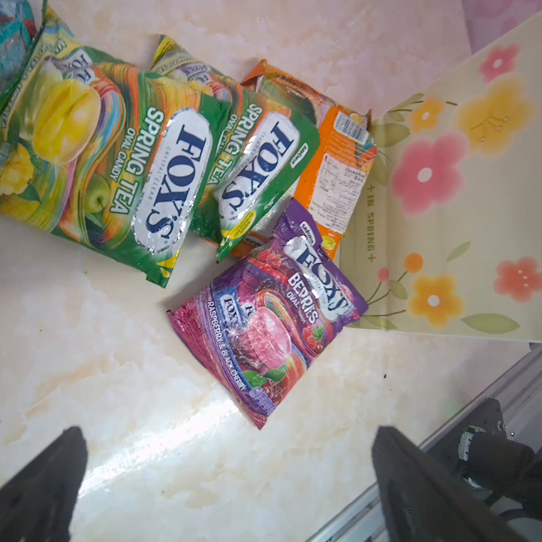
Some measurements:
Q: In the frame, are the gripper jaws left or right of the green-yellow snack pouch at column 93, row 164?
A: Right.
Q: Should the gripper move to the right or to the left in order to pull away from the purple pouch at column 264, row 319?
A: Left.
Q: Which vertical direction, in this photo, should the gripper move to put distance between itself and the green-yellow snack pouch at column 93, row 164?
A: Down.
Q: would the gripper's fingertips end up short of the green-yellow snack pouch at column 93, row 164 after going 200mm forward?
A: No.
